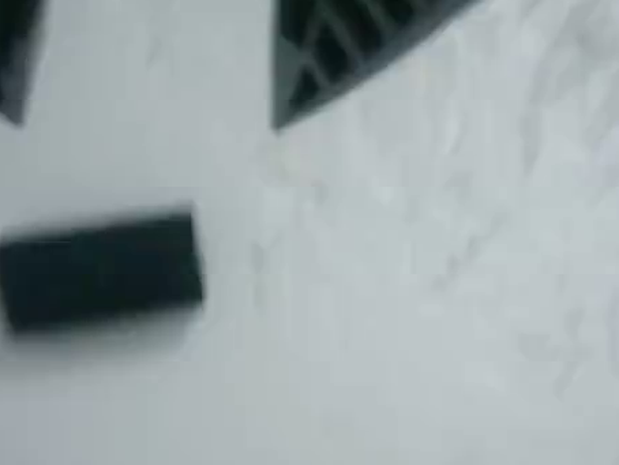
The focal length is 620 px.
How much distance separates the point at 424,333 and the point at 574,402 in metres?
0.06

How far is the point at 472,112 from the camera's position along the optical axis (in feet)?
0.72

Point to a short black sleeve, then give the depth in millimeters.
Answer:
(98, 269), 231 millimeters

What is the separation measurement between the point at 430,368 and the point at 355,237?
0.188ft

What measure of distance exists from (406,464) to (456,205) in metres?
0.10

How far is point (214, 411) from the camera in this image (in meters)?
0.25

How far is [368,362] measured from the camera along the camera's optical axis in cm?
23.6

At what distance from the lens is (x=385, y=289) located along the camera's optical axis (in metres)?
0.23

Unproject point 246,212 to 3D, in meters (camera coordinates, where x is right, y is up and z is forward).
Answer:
(-0.024, 0.008, 0.235)

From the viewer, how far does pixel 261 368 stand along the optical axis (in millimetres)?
243

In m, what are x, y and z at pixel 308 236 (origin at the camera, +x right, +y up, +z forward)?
(0.000, -0.002, 0.233)

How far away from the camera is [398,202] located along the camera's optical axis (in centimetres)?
22.7

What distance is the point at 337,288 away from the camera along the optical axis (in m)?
0.23

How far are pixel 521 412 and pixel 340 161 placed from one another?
4.55 inches

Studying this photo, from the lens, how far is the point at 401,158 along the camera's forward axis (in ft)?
0.74
